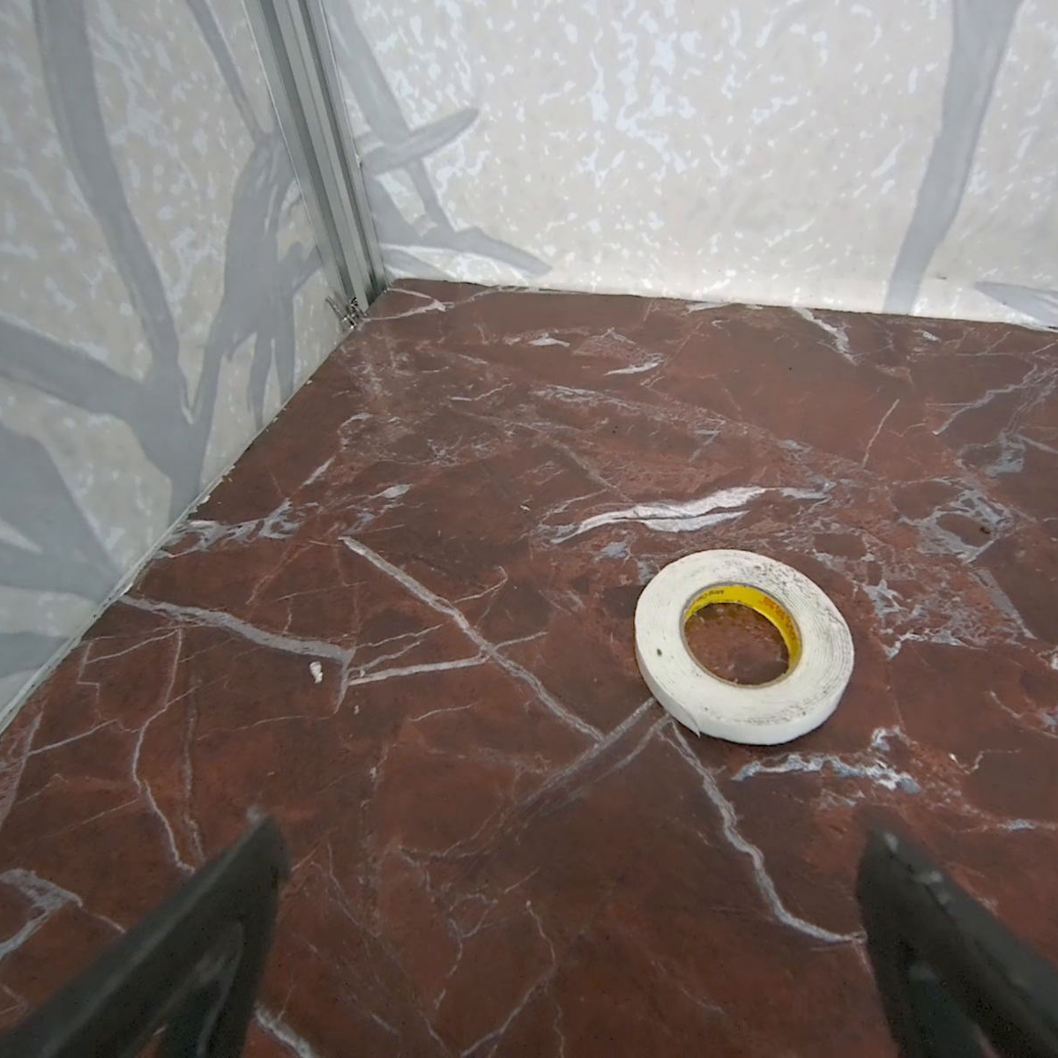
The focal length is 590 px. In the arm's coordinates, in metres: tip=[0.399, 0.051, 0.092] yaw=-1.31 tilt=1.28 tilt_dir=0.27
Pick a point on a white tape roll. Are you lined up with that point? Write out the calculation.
White tape roll: at (743, 642)
Where the gripper would land if it went straight down: (571, 993)
Error right in the image ≈ 0.065 m
Error up in the image ≈ 0.096 m
Image right, in the arm's axes = (cos(yaw), sin(yaw)) = (cos(-1.31), sin(-1.31)) = (0.258, -0.966)
Image up, in the arm's axes = (-sin(yaw), cos(yaw)) = (0.966, 0.258)
Move = error right · image right + error up · image up = 0.065 · (0.258, -0.966) + 0.096 · (0.966, 0.258) = (0.110, -0.038) m
Target = tip + move = (0.399, 0.051) + (0.110, -0.038) = (0.509, 0.013) m
Distance to move = √(0.110² + (-0.038)²) = 0.116 m
Lined up (within 0.02 m)? 0.116 ≥ 0.02, so no
